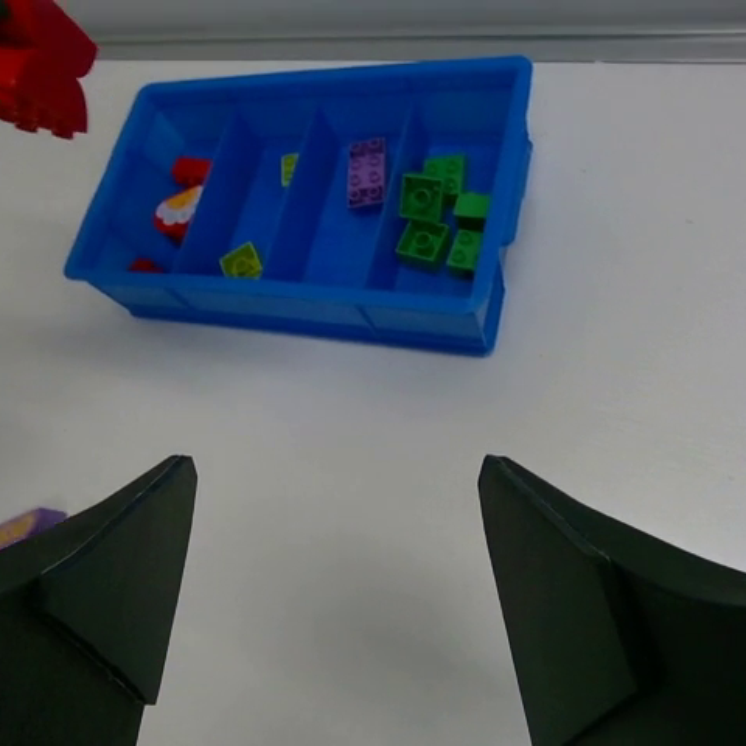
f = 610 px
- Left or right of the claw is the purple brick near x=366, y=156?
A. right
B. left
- A
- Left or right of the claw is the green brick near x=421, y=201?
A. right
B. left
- A
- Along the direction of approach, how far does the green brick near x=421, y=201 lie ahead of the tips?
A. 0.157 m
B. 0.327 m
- B
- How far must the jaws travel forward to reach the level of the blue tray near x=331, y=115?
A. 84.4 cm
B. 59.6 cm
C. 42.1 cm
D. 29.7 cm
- C
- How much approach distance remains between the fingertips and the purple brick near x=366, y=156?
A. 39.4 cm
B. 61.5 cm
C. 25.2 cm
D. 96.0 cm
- A
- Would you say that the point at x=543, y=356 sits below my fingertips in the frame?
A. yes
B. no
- B
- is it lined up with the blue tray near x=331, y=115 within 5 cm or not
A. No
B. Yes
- A
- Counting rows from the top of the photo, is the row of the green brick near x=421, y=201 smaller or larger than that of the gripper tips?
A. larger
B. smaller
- B
